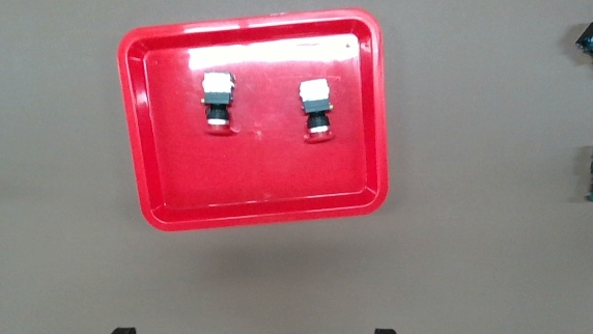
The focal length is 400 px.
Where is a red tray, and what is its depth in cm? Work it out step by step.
Pixel: (259, 173)
Edge pixels: (130, 131), (384, 108)
Size in pixels = sqrt((384 - 130)^2 + (131 - 108)^2) = 255 px
Actual size ≈ 32.8 cm
Depth = focal length * actual size / size in pixels = 400 * 32.8 / 255 = 51.5 cm
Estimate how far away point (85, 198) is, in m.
0.559
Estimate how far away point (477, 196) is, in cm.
56.6
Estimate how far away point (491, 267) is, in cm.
58.6
